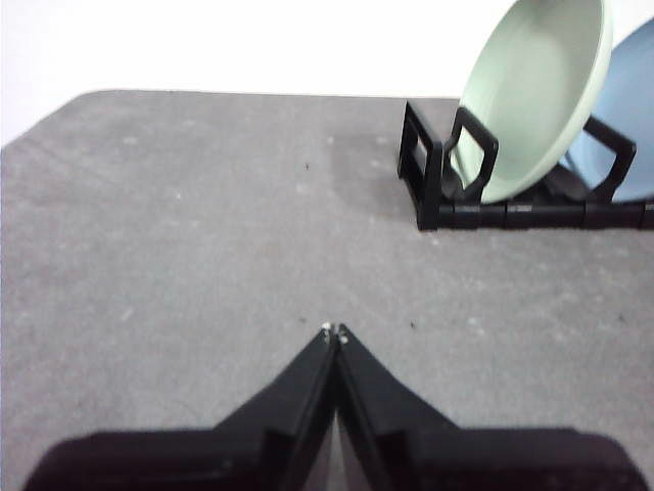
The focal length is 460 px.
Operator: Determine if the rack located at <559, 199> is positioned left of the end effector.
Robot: No
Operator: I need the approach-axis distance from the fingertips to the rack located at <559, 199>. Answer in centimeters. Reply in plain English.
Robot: To be level with the rack located at <559, 199>, the gripper must still advance 31.1 centimeters.
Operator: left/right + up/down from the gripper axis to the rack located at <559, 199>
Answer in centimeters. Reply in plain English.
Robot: The sideways and vertical offset from the gripper's axis to the rack located at <559, 199> is 21.1 centimeters to the right and 4.1 centimeters down.
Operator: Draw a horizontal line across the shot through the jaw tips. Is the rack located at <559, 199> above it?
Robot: Yes.
